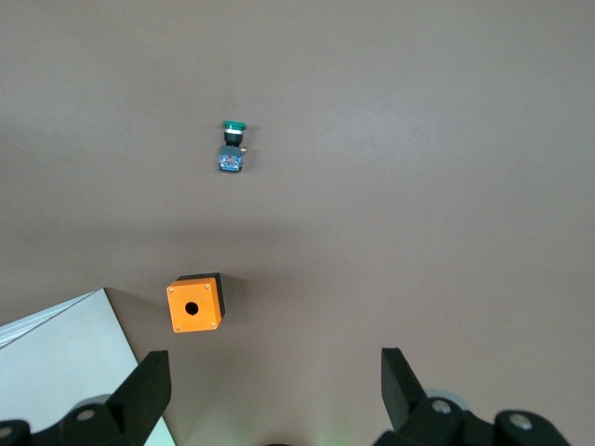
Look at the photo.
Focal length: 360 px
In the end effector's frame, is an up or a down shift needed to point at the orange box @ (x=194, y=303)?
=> Move down.
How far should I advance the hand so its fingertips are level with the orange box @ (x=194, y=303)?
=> About 40.6 centimeters along the axis.
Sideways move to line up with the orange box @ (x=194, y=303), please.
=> 15.5 centimeters to the left or so.
